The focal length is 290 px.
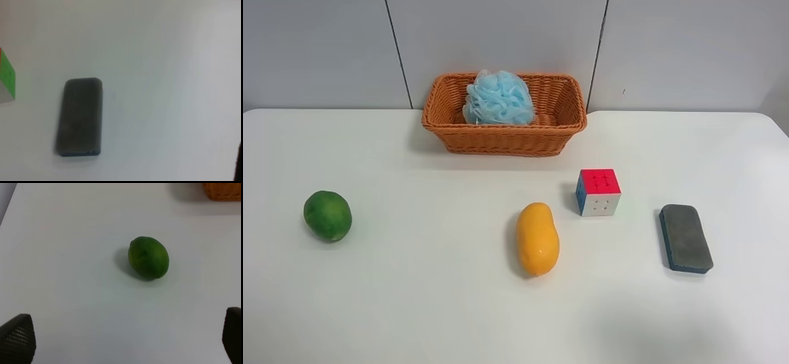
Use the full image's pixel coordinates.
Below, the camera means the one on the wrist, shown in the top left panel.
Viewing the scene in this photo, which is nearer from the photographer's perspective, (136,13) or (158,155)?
(158,155)

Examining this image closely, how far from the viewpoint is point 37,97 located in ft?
1.259

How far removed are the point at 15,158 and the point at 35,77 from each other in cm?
12.1

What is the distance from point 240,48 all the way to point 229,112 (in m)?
0.111

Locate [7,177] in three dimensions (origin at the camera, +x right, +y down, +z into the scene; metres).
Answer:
(-0.120, 0.093, 0.317)

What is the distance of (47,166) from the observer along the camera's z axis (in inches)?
12.64

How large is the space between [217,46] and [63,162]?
0.844ft

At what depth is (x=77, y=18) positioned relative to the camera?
477mm

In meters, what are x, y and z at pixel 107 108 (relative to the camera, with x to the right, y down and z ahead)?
(-0.016, 0.022, 0.361)

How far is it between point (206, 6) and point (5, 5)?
33.6cm

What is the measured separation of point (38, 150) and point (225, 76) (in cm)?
24.6

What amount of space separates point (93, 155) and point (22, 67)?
0.591ft

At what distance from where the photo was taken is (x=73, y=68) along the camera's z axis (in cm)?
41.0

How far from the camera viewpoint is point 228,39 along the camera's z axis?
16.42 inches

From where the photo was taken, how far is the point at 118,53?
0.420 m

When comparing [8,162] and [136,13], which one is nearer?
[8,162]

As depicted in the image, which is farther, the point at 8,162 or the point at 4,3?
the point at 4,3

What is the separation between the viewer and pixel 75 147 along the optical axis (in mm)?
320

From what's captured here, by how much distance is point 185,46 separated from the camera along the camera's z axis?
1.367 feet

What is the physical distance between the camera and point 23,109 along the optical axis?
37.3 centimetres

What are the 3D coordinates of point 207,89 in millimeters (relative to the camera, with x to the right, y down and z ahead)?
(108, -1, 365)
